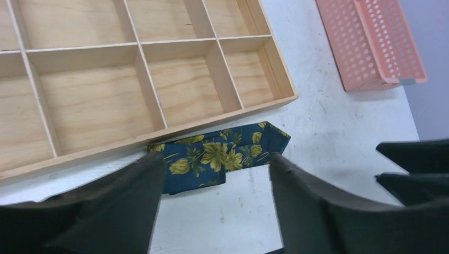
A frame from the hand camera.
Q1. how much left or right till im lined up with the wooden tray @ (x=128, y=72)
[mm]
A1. 122 millimeters to the left

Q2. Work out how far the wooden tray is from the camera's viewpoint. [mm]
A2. 302 millimeters

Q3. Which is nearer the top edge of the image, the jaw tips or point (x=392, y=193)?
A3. the jaw tips

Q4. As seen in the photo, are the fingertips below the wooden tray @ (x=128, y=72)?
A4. yes

